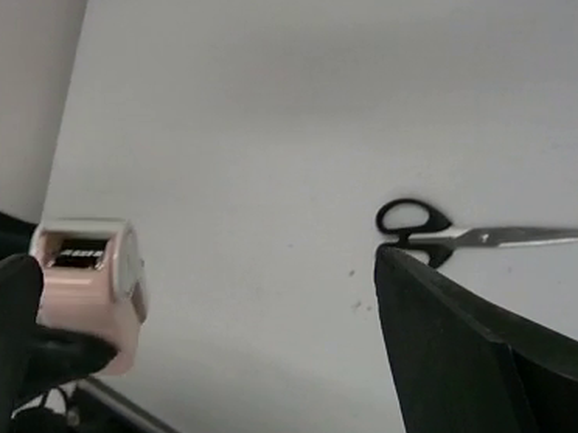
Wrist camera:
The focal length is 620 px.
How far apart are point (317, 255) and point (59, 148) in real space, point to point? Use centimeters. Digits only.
48

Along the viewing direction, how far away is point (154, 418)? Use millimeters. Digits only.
657

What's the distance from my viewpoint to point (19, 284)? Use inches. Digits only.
5

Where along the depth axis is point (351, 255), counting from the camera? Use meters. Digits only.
0.53

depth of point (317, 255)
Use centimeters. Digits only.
55

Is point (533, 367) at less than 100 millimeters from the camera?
Yes.

